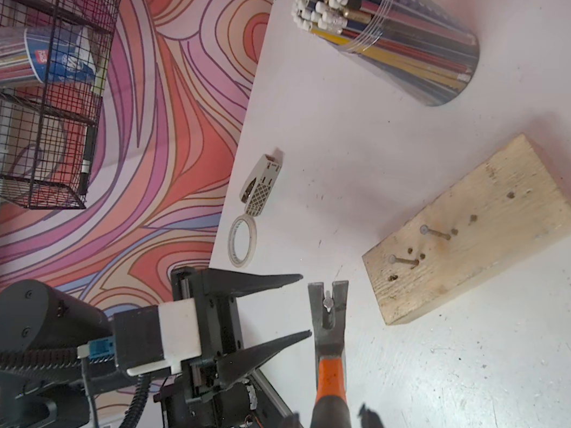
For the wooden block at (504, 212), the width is 0.084 metres.
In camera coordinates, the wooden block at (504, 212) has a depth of 0.309 metres.
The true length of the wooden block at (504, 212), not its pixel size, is 0.199 metres.
